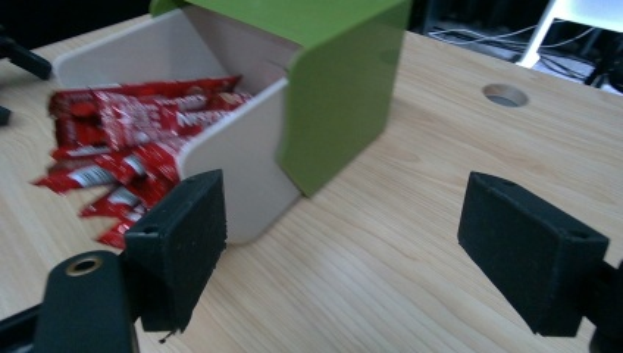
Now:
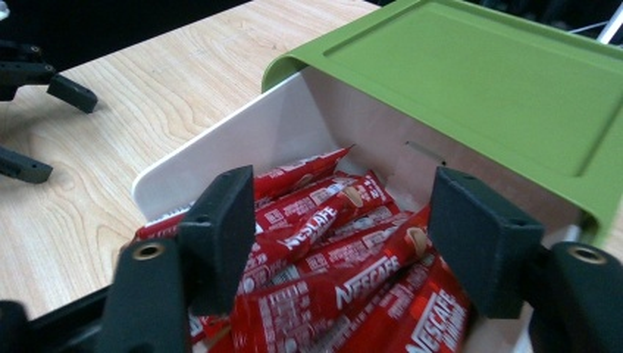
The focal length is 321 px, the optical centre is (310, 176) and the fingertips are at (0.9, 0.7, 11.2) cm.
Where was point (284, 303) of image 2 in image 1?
[138, 111]
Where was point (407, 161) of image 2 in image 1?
[267, 75]
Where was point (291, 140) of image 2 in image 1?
[186, 62]
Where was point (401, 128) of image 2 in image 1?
[260, 50]
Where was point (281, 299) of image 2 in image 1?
[136, 108]
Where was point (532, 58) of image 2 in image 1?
out of view
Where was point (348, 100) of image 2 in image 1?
[226, 34]
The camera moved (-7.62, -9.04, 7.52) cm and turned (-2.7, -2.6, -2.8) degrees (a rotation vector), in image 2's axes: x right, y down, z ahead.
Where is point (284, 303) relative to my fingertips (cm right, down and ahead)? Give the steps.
Same point in image 1: (138, 111)
Lens distortion: small
Corrected for the turn = (138, 111) rotated by (2.7, 2.6, 2.8) degrees = (158, 89)
Parallax in y = 89 - 303 = -214 px
Pixels from centre = 89 - 176 = -87 px
Depth = (focal length · move down - pixels from centre · move ahead) / parallax = (321 · (-9.04) - (-87) · 7.52) / (-214) = (-2901.84 - (-654.24)) / (-214) = -2247.6 / (-214) = 10.5 cm
Right of the camera = (x - centre x) · depth / focal length = (284 - 310) · 10.5 / 321 = -0.9 cm
Down from the camera = (y - centre y) · depth / focal length = (303 - 176) · 10.5 / 321 = 4.2 cm
From the fingertips = (right, down, depth) - fingertips = (-0.9, 4.2, 10.5) - (0.9, 0.7, 11.2) = (-1.8, 3.5, -0.7) cm
Between the fingers? no
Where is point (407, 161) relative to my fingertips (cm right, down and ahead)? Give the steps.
Same point in image 1: (267, 75)
Lens distortion: small
Corrected for the turn = (267, 75) rotated by (2.7, 2.6, 2.8) degrees = (287, 57)
Parallax in x = 287 - 407 = -120 px
Pixels from centre = 287 - 310 = -23 px
Depth = (focal length · move right - pixels from centre · move ahead) / parallax = (321 · (-7.62) - (-23) · 7.52) / (-120) = (-2446.02 - (-172.96)) / (-120) = -2273.06 / (-120) = 18.9 cm
Right of the camera = (x - centre x) · depth / focal length = (407 - 310) · 18.9 / 321 = 5.7 cm
Down from the camera = (y - centre y) · depth / focal length = (161 - 176) · 18.9 / 321 = -0.9 cm
From the fingertips = (right, down, depth) - fingertips = (5.7, -0.9, 18.9) - (0.9, 0.7, 11.2) = (4.8, -1.6, 7.7) cm
Between the fingers? no
